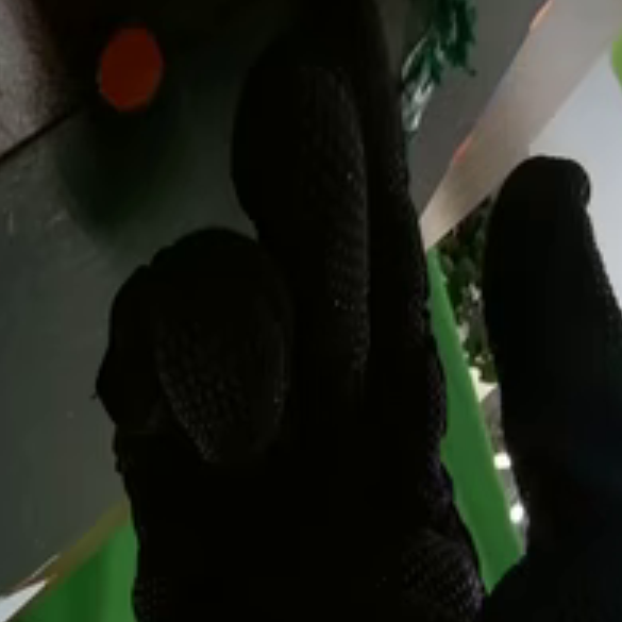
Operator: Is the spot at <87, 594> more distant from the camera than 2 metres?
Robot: no
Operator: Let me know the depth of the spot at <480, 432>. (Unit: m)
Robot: 1.37 metres
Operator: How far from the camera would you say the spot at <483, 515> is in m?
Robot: 1.31 metres
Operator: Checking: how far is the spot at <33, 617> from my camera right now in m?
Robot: 1.16 metres
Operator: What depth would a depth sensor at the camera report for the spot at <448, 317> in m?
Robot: 1.42 metres
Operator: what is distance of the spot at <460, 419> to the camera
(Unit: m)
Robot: 1.36 metres
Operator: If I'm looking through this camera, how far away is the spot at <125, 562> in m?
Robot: 1.23 metres
